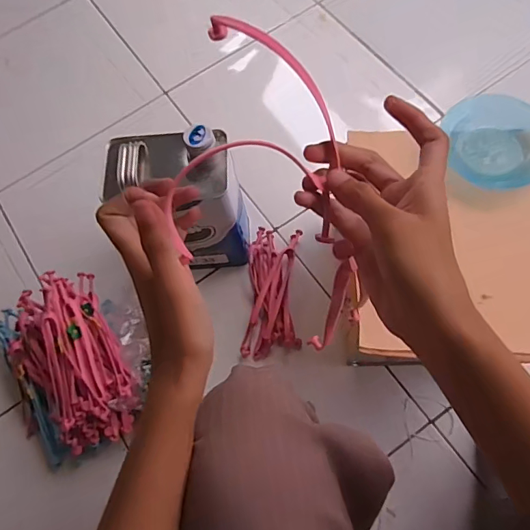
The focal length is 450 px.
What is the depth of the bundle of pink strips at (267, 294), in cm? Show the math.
Edge pixels: (270, 230), (261, 360)
True size: about 21.8 cm
Size in the image = sqrt((270 - 261)^2 + (360 - 230)^2) = 130 px
Depth = focal length * true size / size in the image = 450 * 21.8 / 130 = 75.5 cm
